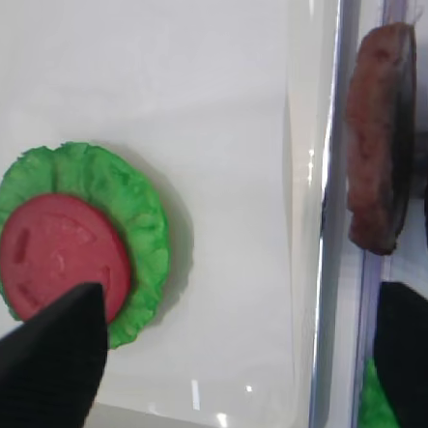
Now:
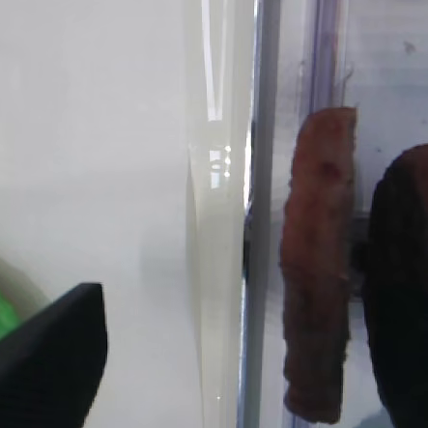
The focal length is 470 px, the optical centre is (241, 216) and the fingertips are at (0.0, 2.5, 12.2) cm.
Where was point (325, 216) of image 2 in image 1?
[375, 82]
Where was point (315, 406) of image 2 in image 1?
[371, 234]
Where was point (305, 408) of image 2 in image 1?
[363, 235]
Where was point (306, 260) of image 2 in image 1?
[360, 111]
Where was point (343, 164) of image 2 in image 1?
[392, 50]
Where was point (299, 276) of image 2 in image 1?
[355, 123]
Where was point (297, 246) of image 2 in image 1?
[355, 104]
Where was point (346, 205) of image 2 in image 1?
[391, 77]
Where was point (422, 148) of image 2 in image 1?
out of view
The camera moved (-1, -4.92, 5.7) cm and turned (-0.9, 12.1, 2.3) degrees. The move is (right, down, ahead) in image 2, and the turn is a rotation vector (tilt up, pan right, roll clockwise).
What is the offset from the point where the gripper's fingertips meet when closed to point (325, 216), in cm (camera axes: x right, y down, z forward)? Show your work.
Same point in image 1: (375, 82)
Lens distortion: small
With the camera's turn undone = (375, 82) rotated by (0.9, -12.1, -2.3) degrees = (267, 76)
Parallax in y = 76 − 216 = -140 px
Pixels from centre = 76 − 216 = -140 px
Depth = (focal length × move down − pixels from centre × move ahead) / parallax = (470 × (-4.92) − (-140) × 5.7) / (-140) = (-2312.4 − (-798)) / (-140) = -1514.4 / (-140) = 10.8 cm
Right of the camera = (x − centre x) × depth / focal length = (325 − 241) × 10.8 / 470 = 1.9 cm
Down from the camera = (y − centre y) × depth / focal length = (216 − 216) × 10.8 / 470 = 0.0 cm
From the fingertips = (right, down, depth) − fingertips = (1.9, 0.0, 10.8) − (0.0, 2.5, 12.2) = (1.9, -2.5, -1.4) cm
If I closed now, would that point be between the fingertips? no
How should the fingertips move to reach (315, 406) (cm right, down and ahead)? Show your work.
Same point in image 1: (371, 234)
Lens distortion: small
With the camera's turn undone = (371, 234) rotated by (0.9, -12.1, -2.3) degrees = (269, 223)
Parallax in y = 223 − 406 = -183 px
Pixels from centre = 223 − 216 = 7 px
Depth = (focal length × move down − pixels from centre × move ahead) / parallax = (470 × (-4.92) − 7 × 5.7) / (-183) = (-2312.4 − 39.9) / (-183) = -2352.3 / (-183) = 12.9 cm
Right of the camera = (x − centre x) × depth / focal length = (315 − 241) × 12.9 / 470 = 2.0 cm
Down from the camera = (y − centre y) × depth / focal length = (406 − 216) × 12.9 / 470 = 5.2 cm
From the fingertips = (right, down, depth) − fingertips = (2.0, 5.2, 12.9) − (0.0, 2.5, 12.2) = (2.0, 2.7, 0.7) cm
If I closed now, would that point be between the fingertips? no
